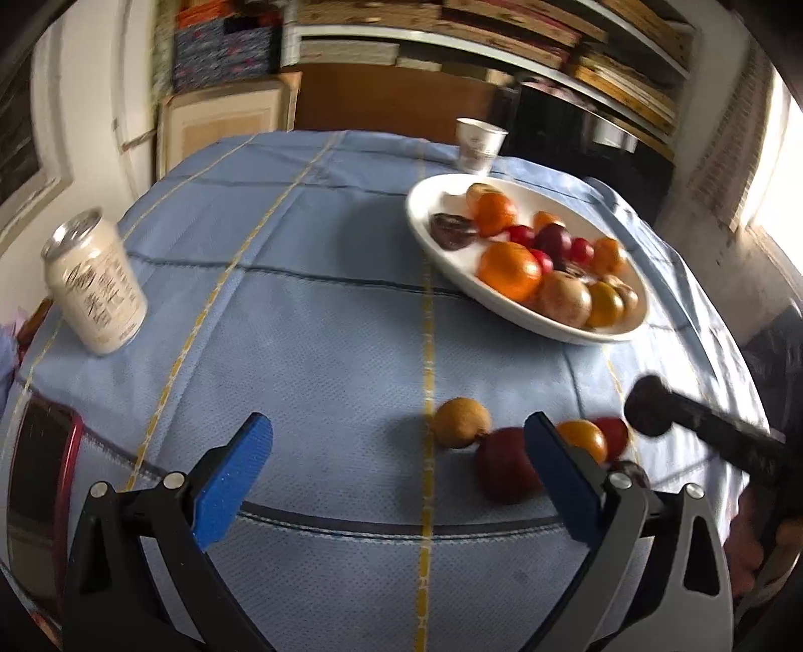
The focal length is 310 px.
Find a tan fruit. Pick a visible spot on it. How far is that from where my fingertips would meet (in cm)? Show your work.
Where the fingertips would meet: pixel (396, 411), depth ≈ 13.1 cm
Tan fruit: pixel (461, 420), depth ≈ 14.4 cm
Forward = object depth - fingertip depth = 14.4 - 13.1 = 1.3 cm
Right of the fingertips ≈ 3.2 cm
Down from the fingertips ≈ 0.9 cm
Distance = √(forward² + right² + down²) = √(1.3² + 3.2² + 0.9²) = 3.6 cm
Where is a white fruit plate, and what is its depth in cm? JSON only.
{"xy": [441, 193], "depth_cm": 30.5}
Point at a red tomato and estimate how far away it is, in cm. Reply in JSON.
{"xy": [615, 429], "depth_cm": 14.4}
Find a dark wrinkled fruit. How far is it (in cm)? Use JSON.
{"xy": [452, 231], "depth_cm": 24.6}
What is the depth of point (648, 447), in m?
0.164
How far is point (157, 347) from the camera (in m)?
0.164
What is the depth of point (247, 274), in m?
0.219
